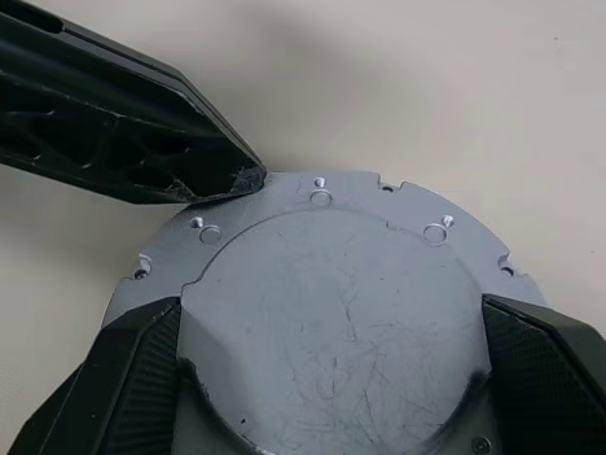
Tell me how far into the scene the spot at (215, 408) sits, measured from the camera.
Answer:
8.3 centimetres
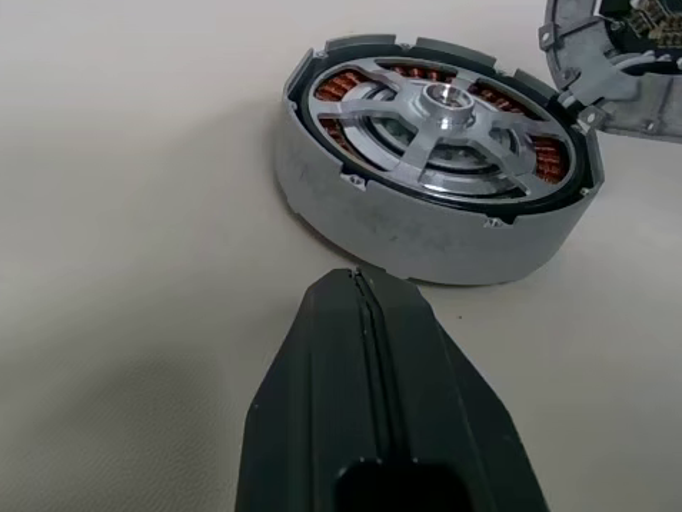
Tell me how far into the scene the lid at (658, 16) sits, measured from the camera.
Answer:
14.6 centimetres
